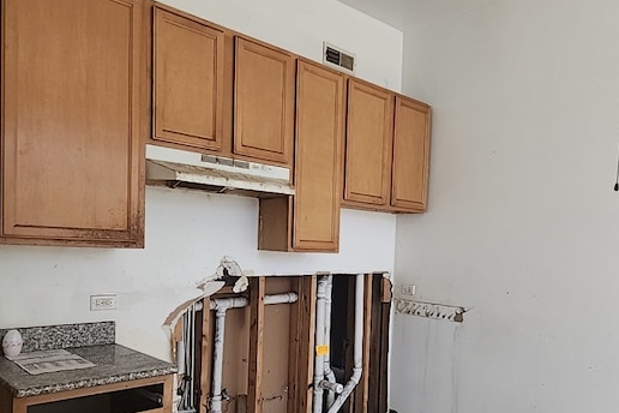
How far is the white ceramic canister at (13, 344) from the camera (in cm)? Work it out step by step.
Edge pixels: (12, 329), (12, 359)
Physical size ≈ 12.7 cm
Apparent size = 359 - 329 = 30 px
Focal length ≈ 520 px
Distance = focal length × physical size / apparent size = 520 × 12.7 / 30 = 220.1 cm
